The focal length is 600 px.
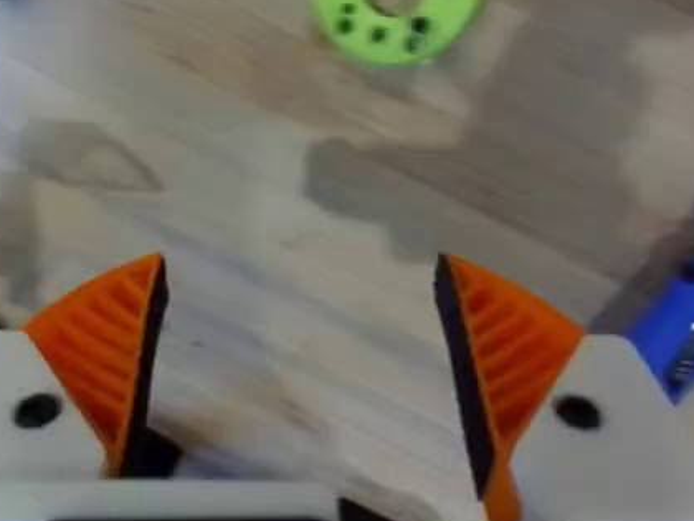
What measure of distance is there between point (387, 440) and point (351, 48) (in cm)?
27.4

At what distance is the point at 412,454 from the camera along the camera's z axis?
446 mm

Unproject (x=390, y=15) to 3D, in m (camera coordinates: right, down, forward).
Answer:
(0.024, -0.134, 0.332)

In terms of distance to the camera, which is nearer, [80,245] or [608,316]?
[608,316]

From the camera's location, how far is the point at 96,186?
402mm

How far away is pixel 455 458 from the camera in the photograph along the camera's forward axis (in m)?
0.442

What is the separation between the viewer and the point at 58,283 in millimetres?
436

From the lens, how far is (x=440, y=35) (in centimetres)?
31.7

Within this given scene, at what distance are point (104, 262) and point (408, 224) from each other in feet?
0.715

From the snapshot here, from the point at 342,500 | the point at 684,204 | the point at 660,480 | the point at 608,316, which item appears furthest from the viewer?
the point at 342,500

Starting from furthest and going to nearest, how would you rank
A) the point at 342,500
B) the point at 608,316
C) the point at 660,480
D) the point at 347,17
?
the point at 342,500 > the point at 608,316 > the point at 347,17 > the point at 660,480

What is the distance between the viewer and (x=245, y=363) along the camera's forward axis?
1.432ft

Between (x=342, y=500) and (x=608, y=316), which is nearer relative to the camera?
(x=608, y=316)

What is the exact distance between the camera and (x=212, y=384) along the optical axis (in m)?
0.449

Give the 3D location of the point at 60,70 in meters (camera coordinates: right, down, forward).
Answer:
(-0.186, -0.123, 0.377)

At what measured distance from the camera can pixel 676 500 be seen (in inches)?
3.69

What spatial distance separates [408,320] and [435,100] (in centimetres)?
14.3

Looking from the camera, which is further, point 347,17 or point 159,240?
point 159,240

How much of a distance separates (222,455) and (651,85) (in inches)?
15.17

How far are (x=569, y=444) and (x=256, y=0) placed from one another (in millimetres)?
315

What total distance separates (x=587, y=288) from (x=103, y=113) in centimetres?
32.4

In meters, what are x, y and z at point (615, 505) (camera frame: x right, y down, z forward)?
(0.039, 0.036, 0.093)

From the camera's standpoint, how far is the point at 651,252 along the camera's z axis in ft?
1.196
